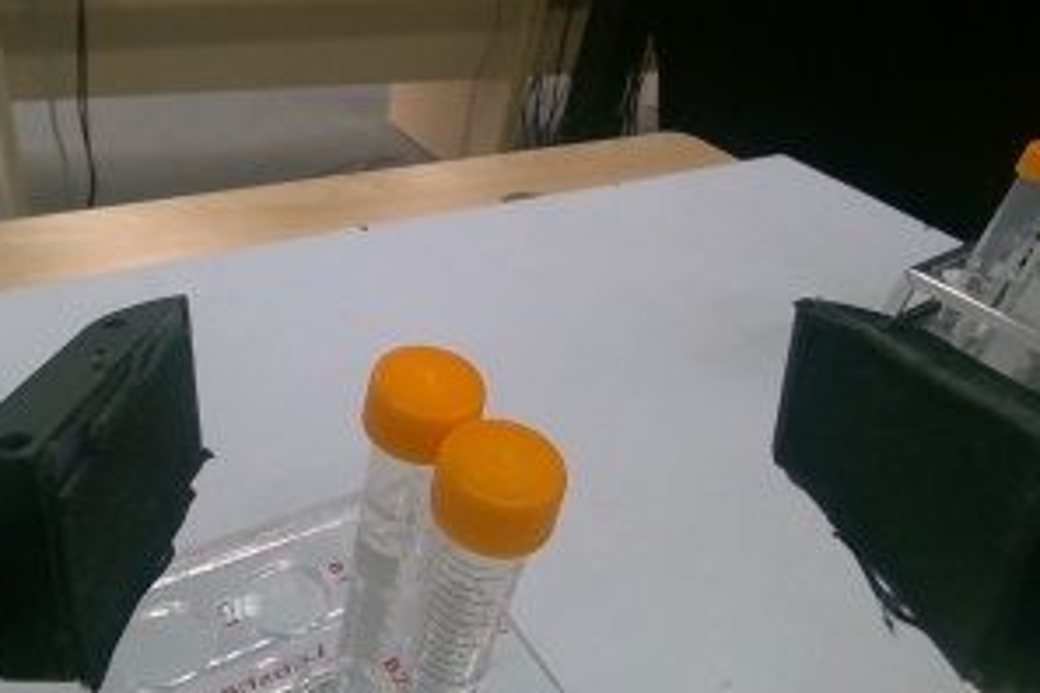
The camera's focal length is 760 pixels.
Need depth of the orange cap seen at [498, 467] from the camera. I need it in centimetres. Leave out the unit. 11.8
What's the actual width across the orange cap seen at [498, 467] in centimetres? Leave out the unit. 2.0
